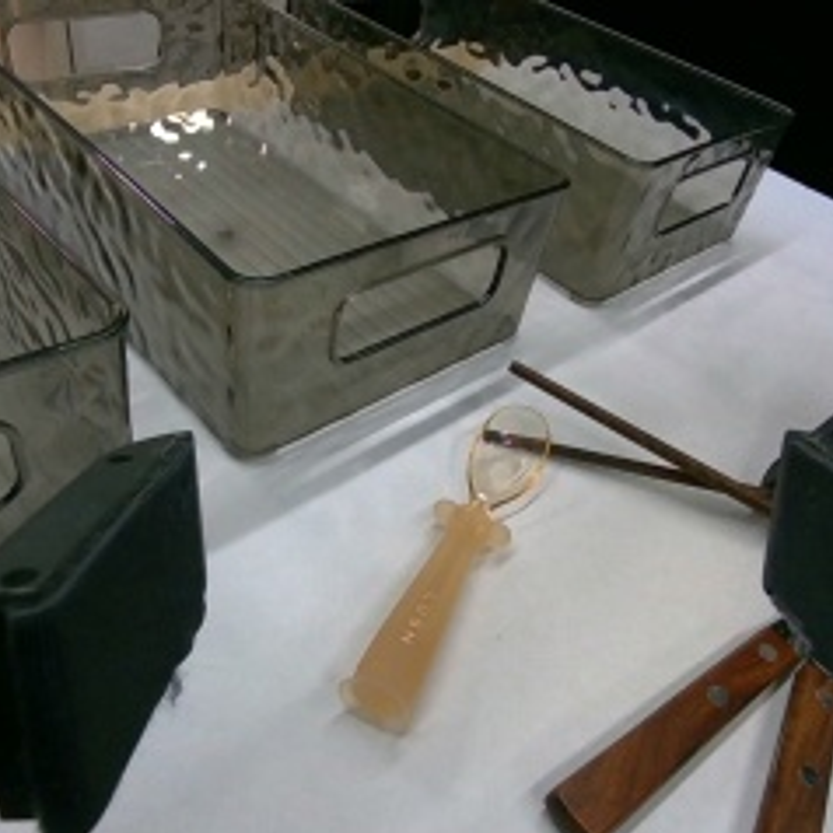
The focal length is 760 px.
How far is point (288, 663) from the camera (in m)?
0.216
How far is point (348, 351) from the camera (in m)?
0.316
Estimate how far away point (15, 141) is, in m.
0.307
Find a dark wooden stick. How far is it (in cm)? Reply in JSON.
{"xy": [610, 785], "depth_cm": 19.6}
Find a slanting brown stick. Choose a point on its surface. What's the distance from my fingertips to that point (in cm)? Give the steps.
Where the fingertips would meet: at (491, 471), depth ≈ 11.4 cm
Slanting brown stick: at (796, 796), depth ≈ 20.3 cm
Ahead = object depth - fingertip depth = 20.3 - 11.4 = 8.9 cm
Right of the fingertips ≈ 9.0 cm
Down from the fingertips ≈ 9.3 cm
Distance = sqrt(ahead^2 + right^2 + down^2) = sqrt(8.9^2 + 9.0^2 + 9.3^2) = 15.7 cm
